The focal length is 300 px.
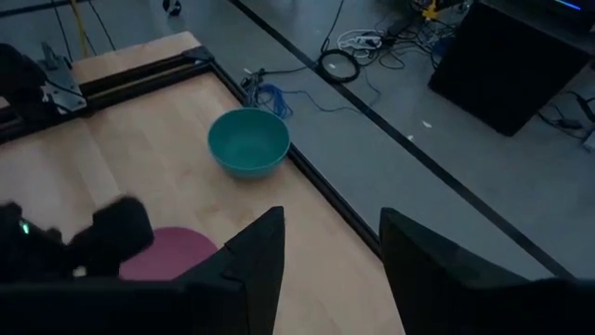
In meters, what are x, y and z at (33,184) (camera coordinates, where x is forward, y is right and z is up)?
(0.526, -0.468, -0.028)

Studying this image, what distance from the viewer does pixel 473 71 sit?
5.792 ft

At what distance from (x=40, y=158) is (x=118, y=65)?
0.939ft

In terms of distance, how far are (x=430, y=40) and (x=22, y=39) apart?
2854mm

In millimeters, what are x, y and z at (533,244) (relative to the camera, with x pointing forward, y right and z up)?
(1409, 1105, -355)

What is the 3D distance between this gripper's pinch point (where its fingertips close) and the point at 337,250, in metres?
0.424

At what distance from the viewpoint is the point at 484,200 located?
1527 mm

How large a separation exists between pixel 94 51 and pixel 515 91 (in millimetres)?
2532

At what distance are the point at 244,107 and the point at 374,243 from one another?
1.342 ft

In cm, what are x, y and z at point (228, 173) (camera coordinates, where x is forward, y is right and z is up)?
(58.1, -13.6, -0.9)

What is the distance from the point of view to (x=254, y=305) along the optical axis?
67mm

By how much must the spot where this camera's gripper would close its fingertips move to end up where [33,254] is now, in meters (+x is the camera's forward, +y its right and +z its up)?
(0.125, -0.218, -0.048)

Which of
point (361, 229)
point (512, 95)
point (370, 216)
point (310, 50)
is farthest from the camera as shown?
point (310, 50)

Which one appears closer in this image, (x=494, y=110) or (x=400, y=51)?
(x=494, y=110)

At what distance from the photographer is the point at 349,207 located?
54.3 cm

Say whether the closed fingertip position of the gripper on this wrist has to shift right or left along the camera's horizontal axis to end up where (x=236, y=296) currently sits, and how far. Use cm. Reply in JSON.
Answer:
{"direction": "left", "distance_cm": 2.2}

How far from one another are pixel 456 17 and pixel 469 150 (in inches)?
49.43

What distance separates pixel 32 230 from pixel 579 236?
2.026 m

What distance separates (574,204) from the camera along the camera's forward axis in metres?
1.578

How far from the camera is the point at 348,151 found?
161.9 cm

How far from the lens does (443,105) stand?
193.9 centimetres

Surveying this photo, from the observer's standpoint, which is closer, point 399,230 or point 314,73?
point 399,230

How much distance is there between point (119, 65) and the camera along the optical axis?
2.368ft

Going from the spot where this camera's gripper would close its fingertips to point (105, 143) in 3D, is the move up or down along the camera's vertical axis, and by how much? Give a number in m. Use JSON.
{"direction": "up", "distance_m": 0.068}

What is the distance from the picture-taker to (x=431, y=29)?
2399mm

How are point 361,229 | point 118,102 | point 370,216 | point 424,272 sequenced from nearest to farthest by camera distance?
point 424,272
point 361,229
point 118,102
point 370,216
